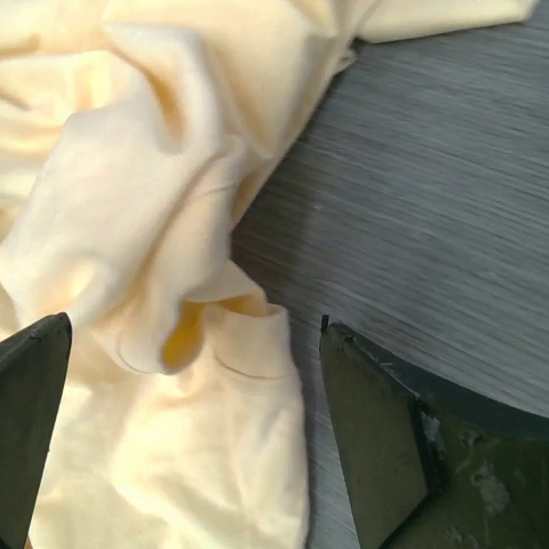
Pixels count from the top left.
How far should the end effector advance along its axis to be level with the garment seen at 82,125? 69 millimetres
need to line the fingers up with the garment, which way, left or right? left
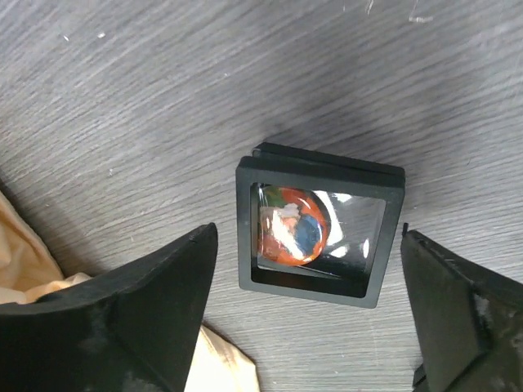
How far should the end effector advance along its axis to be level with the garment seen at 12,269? 30 millimetres
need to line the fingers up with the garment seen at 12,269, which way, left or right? left
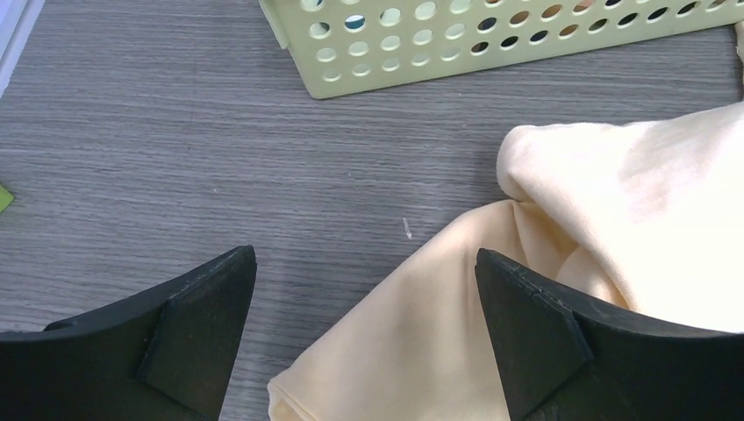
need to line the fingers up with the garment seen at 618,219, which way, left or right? right
